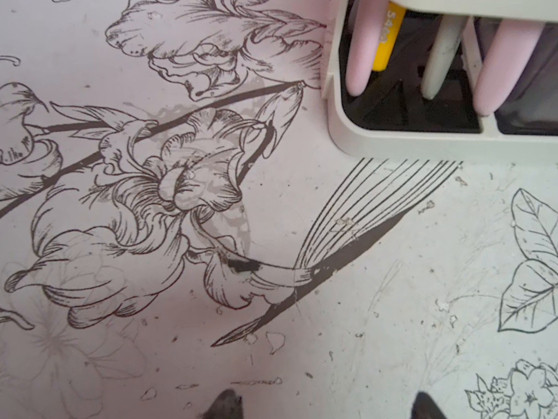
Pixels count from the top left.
1. left/right + up/down from the gripper axis to the pink toothbrush at (517, 35)
Right by 0.068m / up by 0.077m.
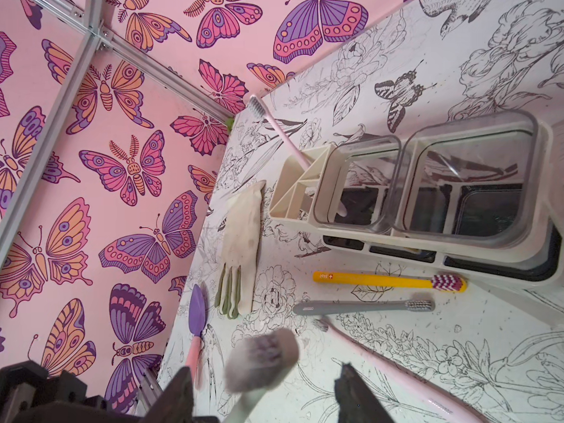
2. left/right + up/down from the gripper axis to the toothbrush at (451, 409)
Right by 0.152m / down by 0.140m.
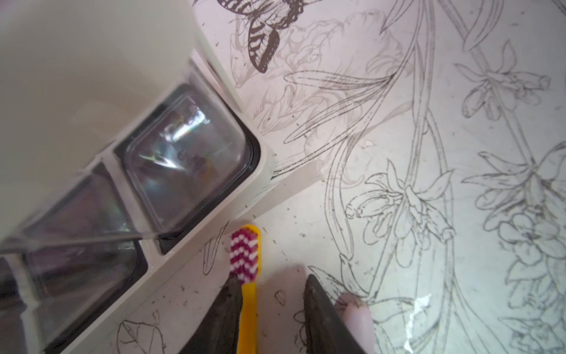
3. left/right + up/down from the gripper axis to the toothbrush
Left by 0.014m / up by 0.014m.
